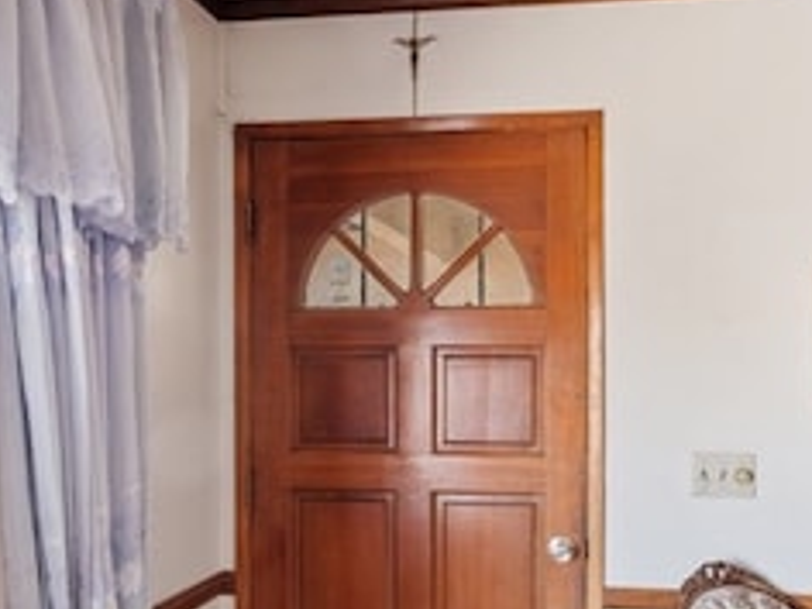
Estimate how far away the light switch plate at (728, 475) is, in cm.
232.4
